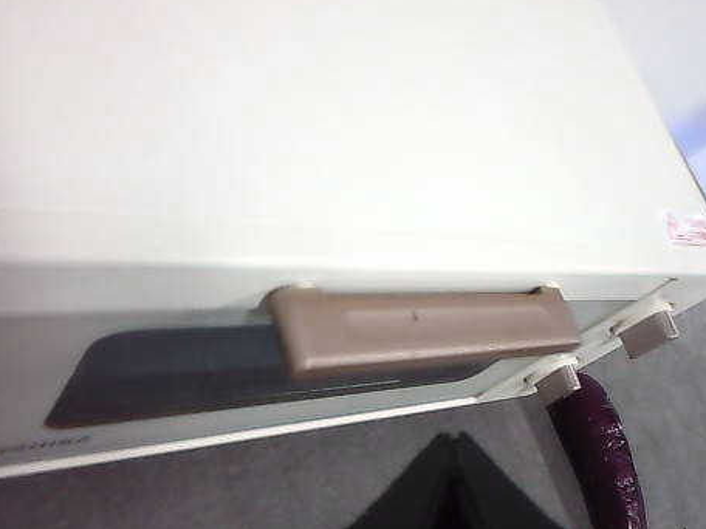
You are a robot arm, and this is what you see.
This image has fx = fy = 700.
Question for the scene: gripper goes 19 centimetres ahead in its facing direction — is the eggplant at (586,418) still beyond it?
yes
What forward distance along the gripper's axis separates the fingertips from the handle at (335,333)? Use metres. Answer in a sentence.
The fingertips would draw level with the handle at (335,333) after a forward move of 0.087 metres.
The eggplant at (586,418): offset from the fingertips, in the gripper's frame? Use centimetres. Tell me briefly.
Move 9.7 centimetres right, 18.0 centimetres down and 35.0 centimetres forward.
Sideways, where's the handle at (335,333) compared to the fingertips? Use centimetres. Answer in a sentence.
The off-center distance of the handle at (335,333) from the gripper centerline is 3.5 centimetres left.
